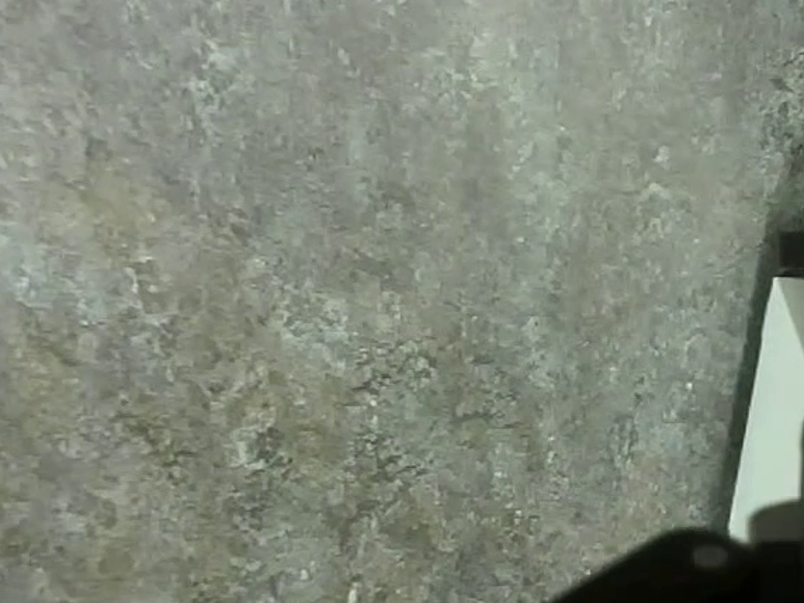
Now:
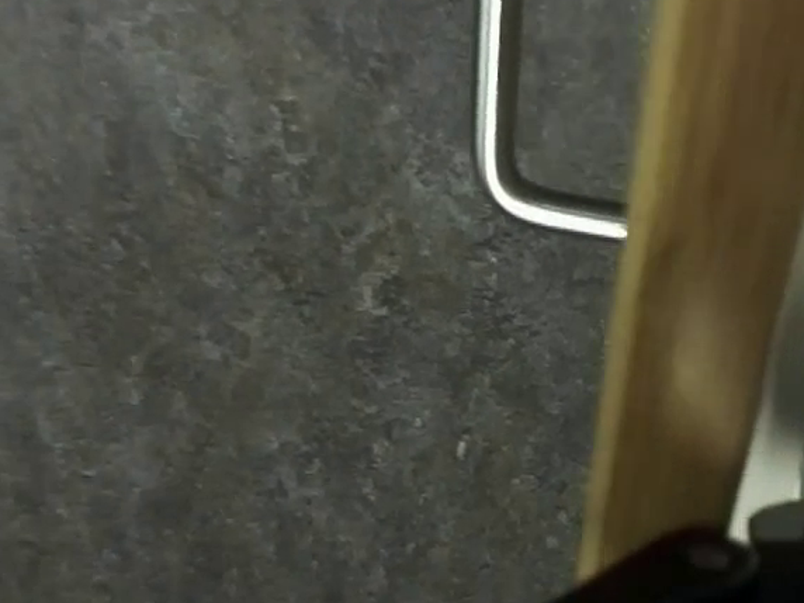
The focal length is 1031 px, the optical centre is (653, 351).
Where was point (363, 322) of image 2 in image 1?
[238, 478]
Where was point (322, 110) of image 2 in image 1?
[182, 268]
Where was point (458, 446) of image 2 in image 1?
[349, 594]
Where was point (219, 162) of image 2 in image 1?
[73, 328]
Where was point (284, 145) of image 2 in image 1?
[143, 306]
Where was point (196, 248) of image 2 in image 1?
[51, 418]
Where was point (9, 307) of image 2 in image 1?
out of view
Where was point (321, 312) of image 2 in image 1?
[192, 472]
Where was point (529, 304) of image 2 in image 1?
[413, 444]
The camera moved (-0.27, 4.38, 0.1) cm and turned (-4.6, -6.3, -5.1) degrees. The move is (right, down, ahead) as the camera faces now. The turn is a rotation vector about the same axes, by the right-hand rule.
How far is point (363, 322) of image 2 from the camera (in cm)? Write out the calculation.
Match in image 1: (238, 478)
Lens distortion: small
Corrected for the turn = (238, 478) rotated by (4.6, 6.3, 5.1) degrees = (361, 361)
Parallax in y = 361 - 322 = 39 px
Pixels from centre = 361 - 351 = 10 px
Depth = (focal length * move down - pixels from centre * move ahead) / parallax = (1031 * 4.38 - 10 * 0.1) / 39 = (4515.78 - 1) / 39 = 4514.78 / 39 = 115.8 cm
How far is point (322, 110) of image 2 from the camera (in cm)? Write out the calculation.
Match in image 1: (182, 268)
Lens distortion: small
Corrected for the turn = (182, 268) rotated by (4.6, 6.3, 5.1) degrees = (321, 154)
Parallax in y = 154 - 110 = 44 px
Pixels from centre = 154 - 351 = -197 px
Depth = (focal length * move down - pixels from centre * move ahead) / parallax = (1031 * 4.38 - (-197) * 0.1) / 44 = (4515.78 - (-19.7)) / 44 = 4535.48 / 44 = 103.1 cm
